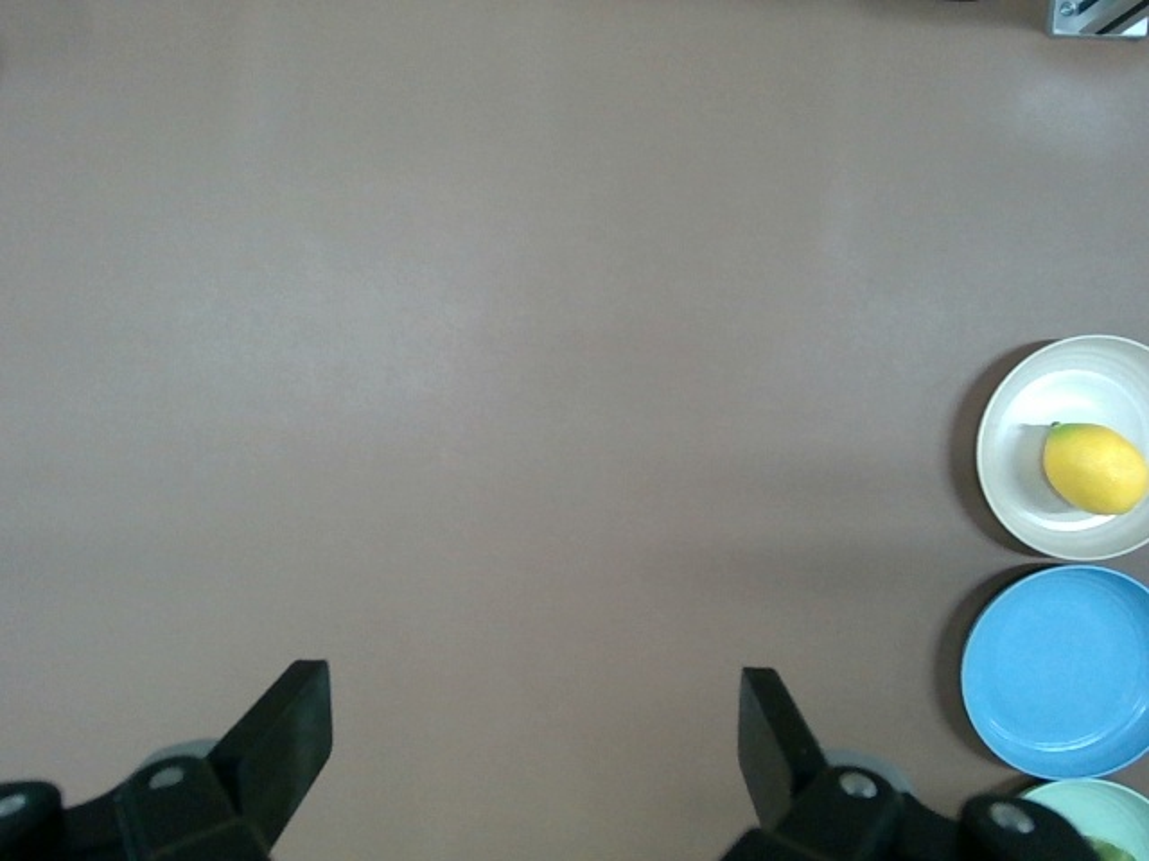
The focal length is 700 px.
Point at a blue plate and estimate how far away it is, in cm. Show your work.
Pixel: (1054, 664)
Edge pixels: (1054, 567), (1054, 779)
Apparent span = 779 − 567 = 212 px
Real span ≈ 19.7 cm
Distance from the camera = focal length × real span / apparent span = 700 × 19.7 / 212 = 65.0 cm
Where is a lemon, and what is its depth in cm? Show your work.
Pixel: (1096, 467)
Edge pixels: (1096, 424), (1096, 512)
Apparent span = 512 − 424 = 88 px
Real span ≈ 7.5 cm
Distance from the camera = focal length × real span / apparent span = 700 × 7.5 / 88 = 59.7 cm
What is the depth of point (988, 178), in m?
0.61
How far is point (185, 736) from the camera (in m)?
0.62
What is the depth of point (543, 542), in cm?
62.2
